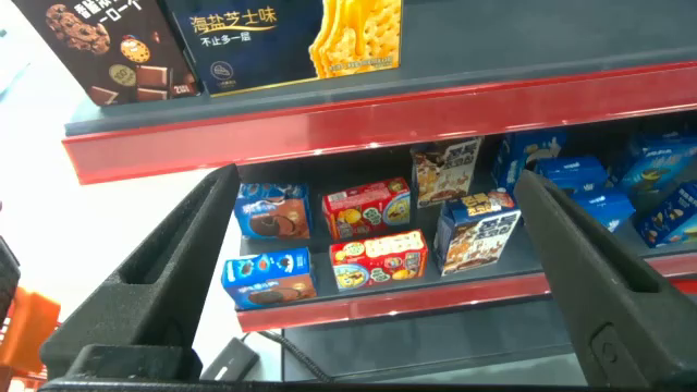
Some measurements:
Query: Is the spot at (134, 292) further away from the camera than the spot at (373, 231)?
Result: No
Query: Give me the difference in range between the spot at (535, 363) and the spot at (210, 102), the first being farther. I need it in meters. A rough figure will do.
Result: Around 0.64m
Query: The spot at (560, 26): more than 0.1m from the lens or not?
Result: Yes
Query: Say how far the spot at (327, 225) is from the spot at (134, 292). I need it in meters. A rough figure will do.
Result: Around 0.59m
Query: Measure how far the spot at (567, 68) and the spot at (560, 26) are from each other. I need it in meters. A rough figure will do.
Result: Around 0.07m
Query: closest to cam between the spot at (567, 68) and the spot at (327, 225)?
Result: The spot at (567, 68)
